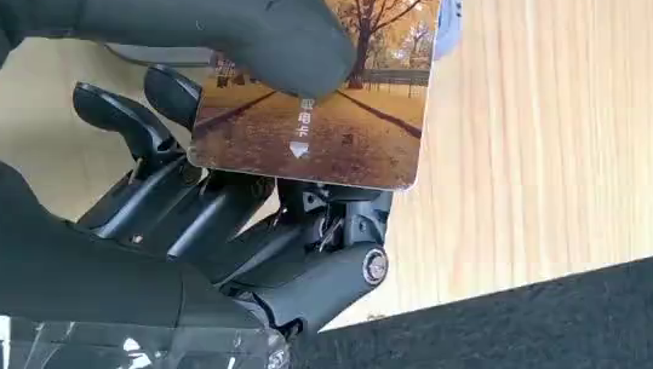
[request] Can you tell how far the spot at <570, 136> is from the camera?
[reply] 24.4 centimeters
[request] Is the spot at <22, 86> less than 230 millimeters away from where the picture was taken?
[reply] yes
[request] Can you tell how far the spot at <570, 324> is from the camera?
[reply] 125.6 centimeters
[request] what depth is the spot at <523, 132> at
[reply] 23.4 centimeters
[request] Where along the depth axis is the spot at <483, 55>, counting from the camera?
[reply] 22.4 centimeters
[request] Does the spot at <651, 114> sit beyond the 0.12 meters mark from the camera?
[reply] yes
